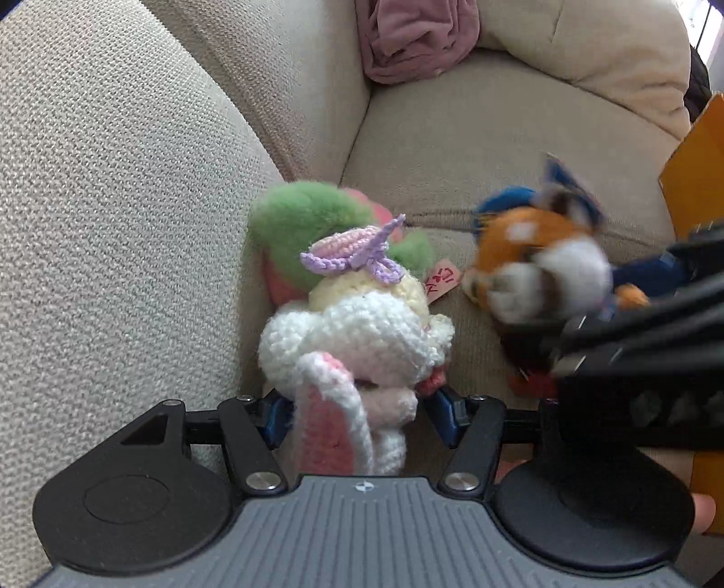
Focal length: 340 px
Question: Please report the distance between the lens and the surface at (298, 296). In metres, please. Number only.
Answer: 0.15

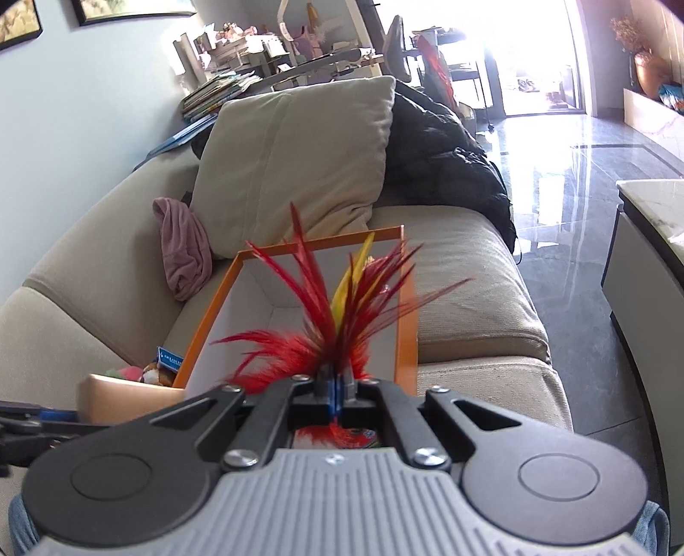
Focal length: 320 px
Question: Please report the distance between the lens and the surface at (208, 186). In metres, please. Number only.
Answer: 0.64

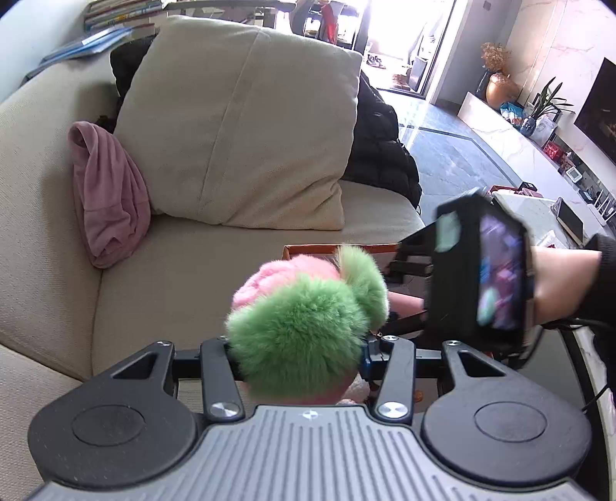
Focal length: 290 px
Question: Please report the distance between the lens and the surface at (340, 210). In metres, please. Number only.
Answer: 0.51

